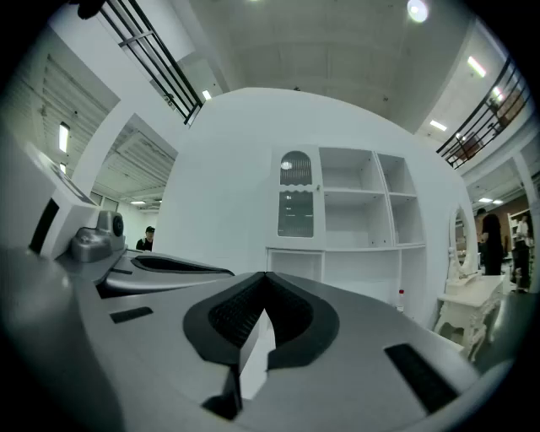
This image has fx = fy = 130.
- Which one is more distant from the lens: the surface at (252, 229) or the surface at (176, 188)? Tell me briefly.
- the surface at (176, 188)
- For this image, determine the depth of the surface at (265, 176). In cm, please. Round it. Tell me briefly.
- 103 centimetres.
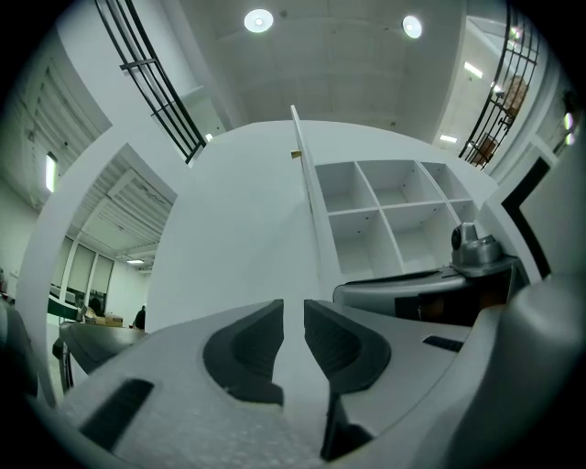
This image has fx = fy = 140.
- Which one is more distant from the lens: the surface at (245, 140) or the surface at (211, 199)? Tell me briefly.
- the surface at (245, 140)
- For this image, determine the depth of the surface at (391, 225). In cm, please. Round it. Tell me briefly.
- 62 centimetres.
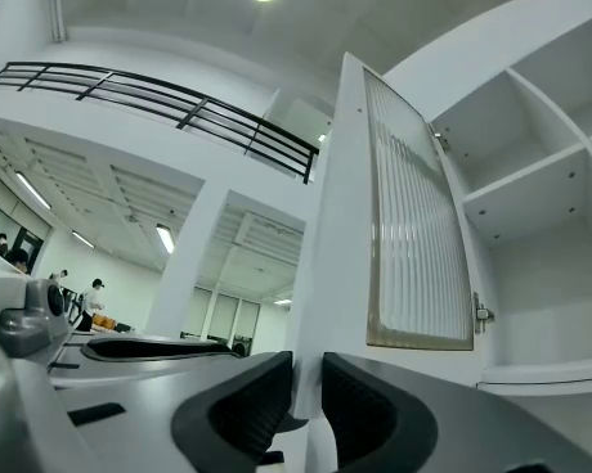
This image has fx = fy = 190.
- Which one is more distant from the lens: the surface at (332, 100) or the surface at (218, 386)? Tell me briefly.
- the surface at (332, 100)
- For this image, determine the depth of the surface at (153, 221). In cm, please. Round it. Tell me briefly.
- 272 centimetres.
